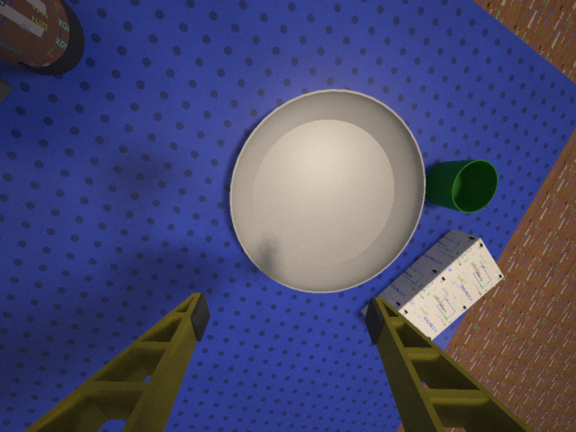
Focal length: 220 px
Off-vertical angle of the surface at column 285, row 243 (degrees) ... 90
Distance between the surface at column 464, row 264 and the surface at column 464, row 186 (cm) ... 8.8
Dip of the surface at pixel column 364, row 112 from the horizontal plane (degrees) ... 44
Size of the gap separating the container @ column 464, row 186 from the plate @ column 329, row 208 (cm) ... 1.8
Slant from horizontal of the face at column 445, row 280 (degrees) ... 0
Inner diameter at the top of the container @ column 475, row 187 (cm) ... 5.0
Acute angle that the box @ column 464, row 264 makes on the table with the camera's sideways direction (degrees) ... 42
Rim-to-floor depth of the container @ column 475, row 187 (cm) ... 3.3
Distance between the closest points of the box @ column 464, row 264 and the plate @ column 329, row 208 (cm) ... 4.3
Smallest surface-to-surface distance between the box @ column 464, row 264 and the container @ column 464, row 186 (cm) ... 3.4
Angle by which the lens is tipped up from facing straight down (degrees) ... 17
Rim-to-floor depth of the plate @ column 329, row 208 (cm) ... 2.1
